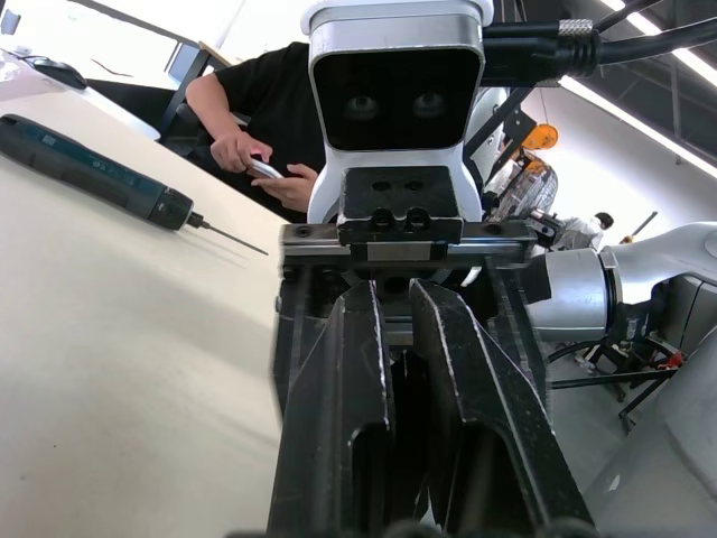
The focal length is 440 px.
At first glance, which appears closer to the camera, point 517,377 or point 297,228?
point 517,377

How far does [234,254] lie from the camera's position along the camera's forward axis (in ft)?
1.616

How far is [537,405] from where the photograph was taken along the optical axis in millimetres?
62

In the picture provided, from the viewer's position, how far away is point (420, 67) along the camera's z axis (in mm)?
109

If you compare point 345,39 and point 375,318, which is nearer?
point 375,318

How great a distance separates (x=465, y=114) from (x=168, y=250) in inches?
14.32

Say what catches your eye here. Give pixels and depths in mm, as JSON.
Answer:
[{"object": "black shirt", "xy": [268, 102], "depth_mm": 1098}, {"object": "thick black pen-shaped electric screwdriver", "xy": [95, 167], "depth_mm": 401}]

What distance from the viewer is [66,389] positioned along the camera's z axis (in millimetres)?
243

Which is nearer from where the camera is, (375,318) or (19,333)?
(375,318)

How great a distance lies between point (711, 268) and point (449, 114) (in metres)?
0.252

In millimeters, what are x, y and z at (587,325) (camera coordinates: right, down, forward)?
(157, 41, 298)

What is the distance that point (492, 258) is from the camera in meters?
0.133

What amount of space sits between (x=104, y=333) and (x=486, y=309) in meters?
0.261

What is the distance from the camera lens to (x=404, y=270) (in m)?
0.134

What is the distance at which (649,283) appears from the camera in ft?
0.949

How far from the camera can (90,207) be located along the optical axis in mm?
401

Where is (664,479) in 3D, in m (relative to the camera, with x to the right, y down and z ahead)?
(0.183, 0.127, 0.258)

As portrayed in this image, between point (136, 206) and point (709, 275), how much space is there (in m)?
0.457
